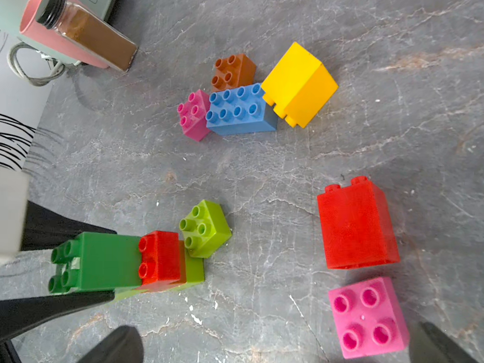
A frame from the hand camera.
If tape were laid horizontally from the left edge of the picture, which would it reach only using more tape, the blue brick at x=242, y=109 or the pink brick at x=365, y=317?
The pink brick.
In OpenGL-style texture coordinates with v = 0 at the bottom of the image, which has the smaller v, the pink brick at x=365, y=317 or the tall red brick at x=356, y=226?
The pink brick.
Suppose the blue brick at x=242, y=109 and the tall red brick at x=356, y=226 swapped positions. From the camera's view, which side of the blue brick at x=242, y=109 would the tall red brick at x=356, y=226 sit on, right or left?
Left.
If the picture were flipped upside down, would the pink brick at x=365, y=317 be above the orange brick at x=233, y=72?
Yes.
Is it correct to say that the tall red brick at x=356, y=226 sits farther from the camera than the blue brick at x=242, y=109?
No.
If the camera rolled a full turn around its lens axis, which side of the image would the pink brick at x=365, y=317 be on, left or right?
Right.
